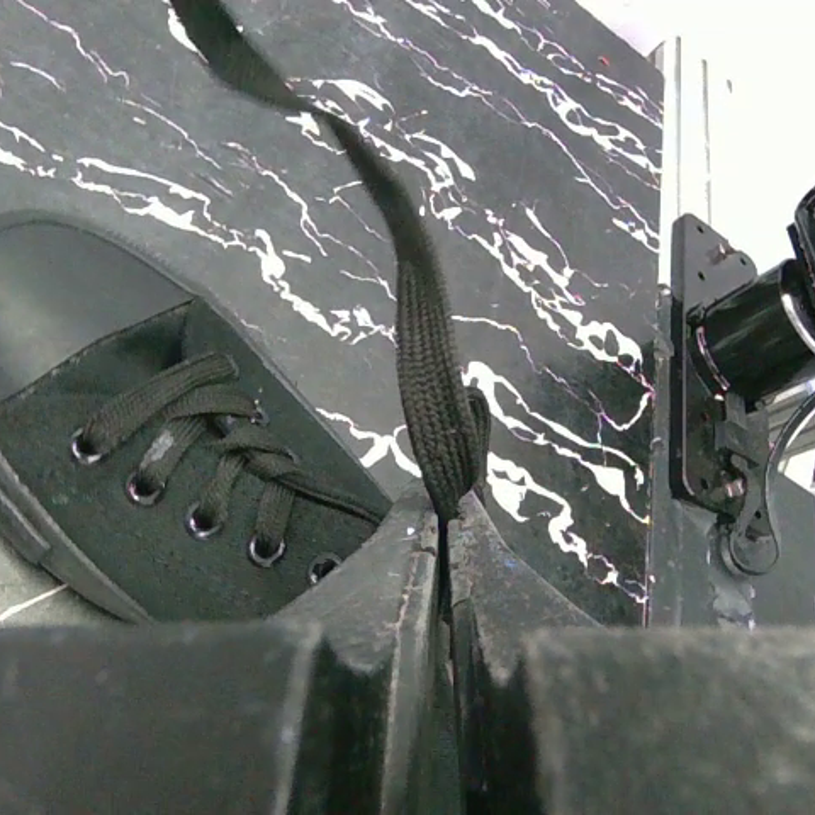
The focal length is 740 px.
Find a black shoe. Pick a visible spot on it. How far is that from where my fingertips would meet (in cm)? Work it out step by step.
Where the fingertips would meet: at (442, 502), depth ≈ 14.9 cm
Black shoe: at (145, 450), depth ≈ 17.7 cm
Forward = object depth - fingertip depth = 17.7 - 14.9 = 2.8 cm
Right of the fingertips ≈ -7.2 cm
Down from the fingertips ≈ -0.9 cm
Straight-line distance = √(forward² + right² + down²) = √(2.8² + (-7.2)² + (-0.9)²) = 7.8 cm
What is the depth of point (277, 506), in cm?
18.6
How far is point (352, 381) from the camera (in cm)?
27.7
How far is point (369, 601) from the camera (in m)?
0.087
